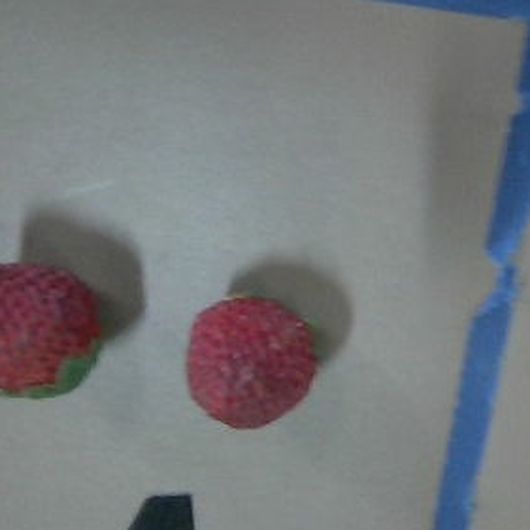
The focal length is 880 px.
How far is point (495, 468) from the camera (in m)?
0.23
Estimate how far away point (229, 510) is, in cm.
23.9
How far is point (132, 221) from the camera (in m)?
0.22
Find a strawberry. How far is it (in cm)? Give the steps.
Position in the image: (23, 319)
Endpoints: (20, 265), (20, 395)
Apparent size = 395 - 265 = 130 px
Real size: about 3.0 cm
Depth = focal length * real size / apparent size = 880 * 3.0 / 130 = 20.3 cm
